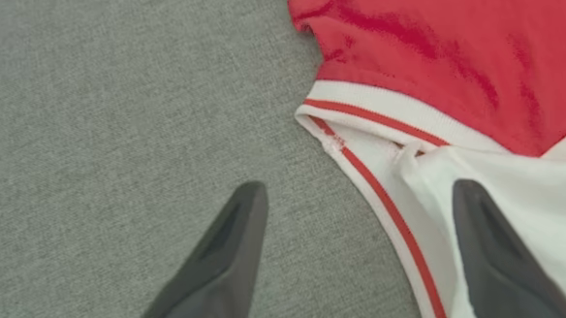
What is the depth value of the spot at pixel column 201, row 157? 19.5 centimetres
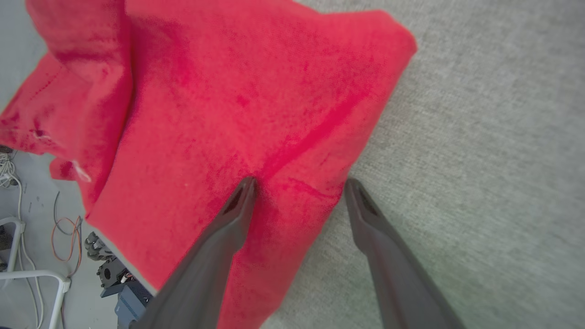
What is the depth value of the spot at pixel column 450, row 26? 8.4 centimetres
